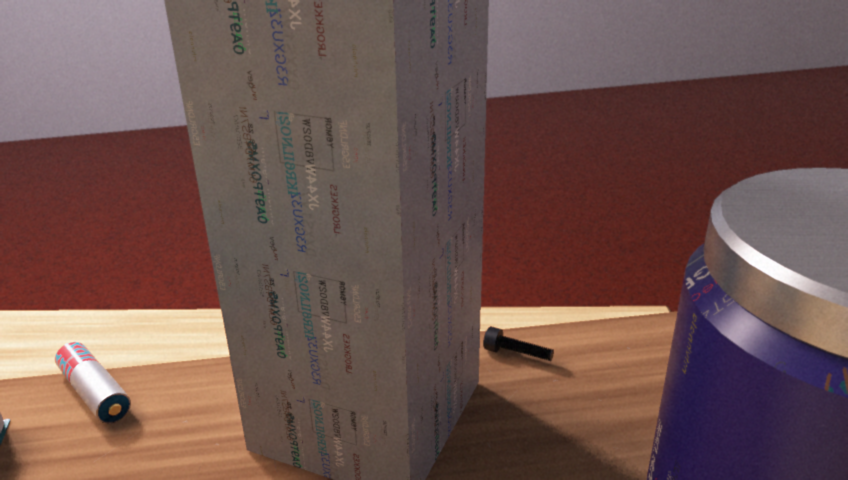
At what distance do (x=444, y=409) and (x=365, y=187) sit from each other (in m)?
0.11

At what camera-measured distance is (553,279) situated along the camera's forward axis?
2.05m

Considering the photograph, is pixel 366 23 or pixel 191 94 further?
pixel 191 94

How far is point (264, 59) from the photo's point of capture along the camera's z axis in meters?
0.19

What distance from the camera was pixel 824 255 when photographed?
15.0 cm

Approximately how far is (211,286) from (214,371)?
1812 mm

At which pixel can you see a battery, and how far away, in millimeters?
(93, 382), 290 millimeters

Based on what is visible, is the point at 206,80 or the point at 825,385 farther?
the point at 206,80

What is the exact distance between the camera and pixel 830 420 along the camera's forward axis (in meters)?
0.14

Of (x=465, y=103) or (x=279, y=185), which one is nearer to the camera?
(x=279, y=185)

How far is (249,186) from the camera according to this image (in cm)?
21.1

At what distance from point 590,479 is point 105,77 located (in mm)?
3431

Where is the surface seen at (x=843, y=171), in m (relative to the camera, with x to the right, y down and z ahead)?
(0.116, -0.019, 0.191)

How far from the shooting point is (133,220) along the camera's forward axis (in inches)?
96.56

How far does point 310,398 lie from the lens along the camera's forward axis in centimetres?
24.3

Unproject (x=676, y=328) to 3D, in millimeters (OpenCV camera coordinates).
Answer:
(69, 24, 188)

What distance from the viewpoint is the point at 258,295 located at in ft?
0.76

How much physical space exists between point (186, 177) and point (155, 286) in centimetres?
85.8
